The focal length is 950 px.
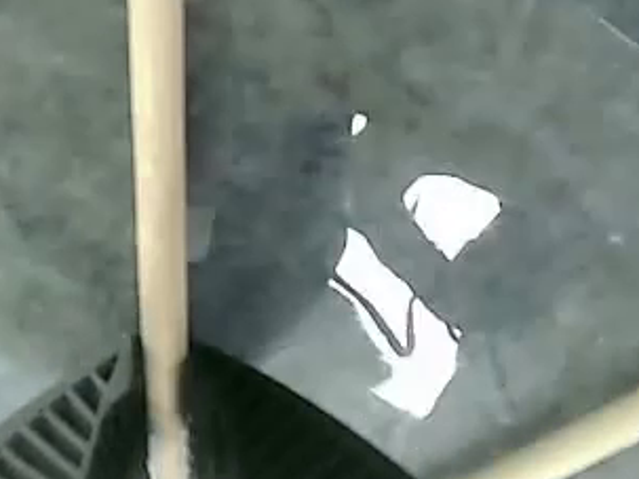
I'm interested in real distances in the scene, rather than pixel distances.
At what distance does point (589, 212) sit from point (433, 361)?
27mm

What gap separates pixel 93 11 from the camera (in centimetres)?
9.9

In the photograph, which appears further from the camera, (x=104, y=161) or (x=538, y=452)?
(x=538, y=452)

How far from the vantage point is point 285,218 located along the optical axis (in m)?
0.114

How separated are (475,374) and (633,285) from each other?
0.90 inches

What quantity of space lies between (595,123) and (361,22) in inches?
1.21

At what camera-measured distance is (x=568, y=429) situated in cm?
13.4

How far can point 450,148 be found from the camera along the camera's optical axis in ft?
0.370

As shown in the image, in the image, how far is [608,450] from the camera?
13.5 cm

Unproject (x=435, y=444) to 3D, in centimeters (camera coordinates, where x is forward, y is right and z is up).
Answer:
(13.3, 1.6, -2.8)

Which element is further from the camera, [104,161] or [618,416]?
[618,416]

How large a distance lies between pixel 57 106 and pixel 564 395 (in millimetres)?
77

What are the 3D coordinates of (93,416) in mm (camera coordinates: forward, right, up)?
(104, -25, -20)

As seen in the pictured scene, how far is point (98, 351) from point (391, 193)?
1.63 inches

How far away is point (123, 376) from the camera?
4.42 inches

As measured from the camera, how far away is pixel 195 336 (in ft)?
0.389

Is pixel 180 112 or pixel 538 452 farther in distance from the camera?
pixel 538 452

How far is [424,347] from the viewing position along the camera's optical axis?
126mm

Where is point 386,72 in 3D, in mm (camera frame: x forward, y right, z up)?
(107, 8, 19)

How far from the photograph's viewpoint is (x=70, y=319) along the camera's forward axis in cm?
11.6
